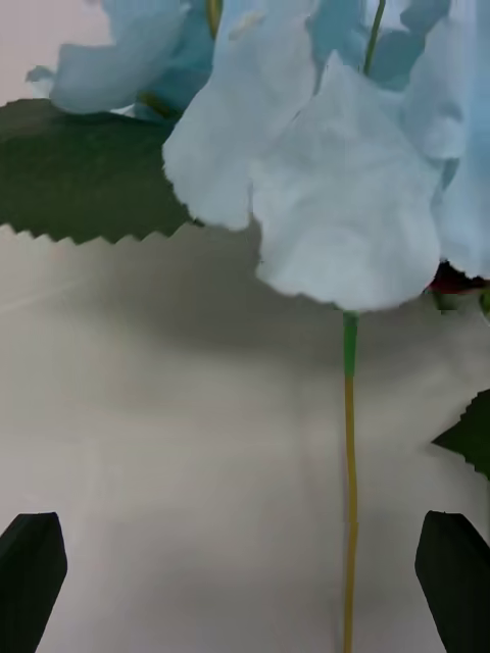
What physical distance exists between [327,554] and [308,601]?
2.2 cm

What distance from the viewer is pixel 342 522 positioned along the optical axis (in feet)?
0.557

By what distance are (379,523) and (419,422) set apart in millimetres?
46

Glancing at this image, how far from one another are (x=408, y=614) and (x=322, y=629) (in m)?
0.039

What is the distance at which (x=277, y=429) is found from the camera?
0.546ft

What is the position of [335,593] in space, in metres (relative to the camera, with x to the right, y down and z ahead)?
(0.040, 0.114, 0.169)

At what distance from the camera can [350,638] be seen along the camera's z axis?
0.169 m

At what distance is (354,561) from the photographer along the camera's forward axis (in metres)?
0.170

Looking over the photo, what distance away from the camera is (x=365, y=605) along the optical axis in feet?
0.562

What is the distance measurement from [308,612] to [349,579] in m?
0.022

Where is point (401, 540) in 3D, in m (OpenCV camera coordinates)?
(0.068, 0.092, 0.171)

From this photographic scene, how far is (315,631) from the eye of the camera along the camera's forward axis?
16.6 centimetres

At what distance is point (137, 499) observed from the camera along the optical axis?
0.518 feet

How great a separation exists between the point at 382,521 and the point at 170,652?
0.334ft

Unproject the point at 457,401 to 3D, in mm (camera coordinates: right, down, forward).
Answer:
(94, 33, 174)

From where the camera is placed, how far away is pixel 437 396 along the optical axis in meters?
0.173

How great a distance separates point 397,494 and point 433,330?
72 millimetres

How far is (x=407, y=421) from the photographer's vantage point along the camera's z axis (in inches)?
6.73
